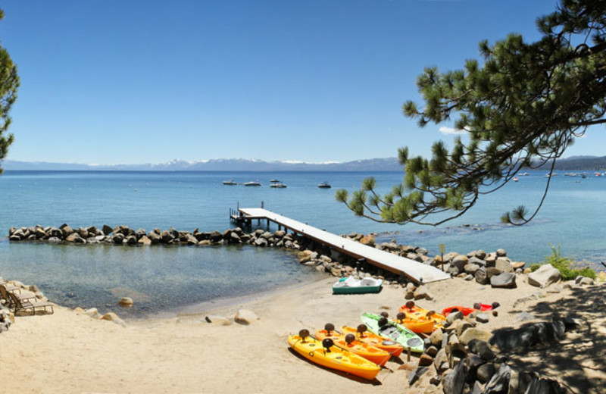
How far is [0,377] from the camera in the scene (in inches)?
308

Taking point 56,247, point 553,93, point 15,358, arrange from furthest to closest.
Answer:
point 56,247
point 15,358
point 553,93

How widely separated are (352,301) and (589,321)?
9.03 m

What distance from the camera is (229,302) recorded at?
16891 millimetres

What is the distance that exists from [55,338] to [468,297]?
12590 mm

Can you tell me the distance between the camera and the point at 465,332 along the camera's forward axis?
23.6 ft

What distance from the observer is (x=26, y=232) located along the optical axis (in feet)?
102

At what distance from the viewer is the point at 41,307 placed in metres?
12.5

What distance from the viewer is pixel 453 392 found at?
20.5 feet

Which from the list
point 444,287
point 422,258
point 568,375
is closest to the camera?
point 568,375

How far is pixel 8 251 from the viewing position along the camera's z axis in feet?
87.6

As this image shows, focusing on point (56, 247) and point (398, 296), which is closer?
point (398, 296)

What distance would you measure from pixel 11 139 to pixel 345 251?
17.1 m

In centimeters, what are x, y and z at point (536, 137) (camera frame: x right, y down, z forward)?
(378, -96, 647)

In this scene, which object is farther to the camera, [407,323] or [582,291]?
[407,323]

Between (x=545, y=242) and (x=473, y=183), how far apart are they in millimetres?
27920

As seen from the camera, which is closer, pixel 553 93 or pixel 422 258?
pixel 553 93

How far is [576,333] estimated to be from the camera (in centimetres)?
662

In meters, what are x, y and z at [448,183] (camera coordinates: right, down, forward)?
(2.55, -0.23, 7.04)

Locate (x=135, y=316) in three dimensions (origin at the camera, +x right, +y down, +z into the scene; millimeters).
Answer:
(-6281, 4466, 14977)

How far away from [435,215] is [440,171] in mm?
47105

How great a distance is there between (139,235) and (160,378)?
80.8ft

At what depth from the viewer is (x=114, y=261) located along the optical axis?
24.6 m
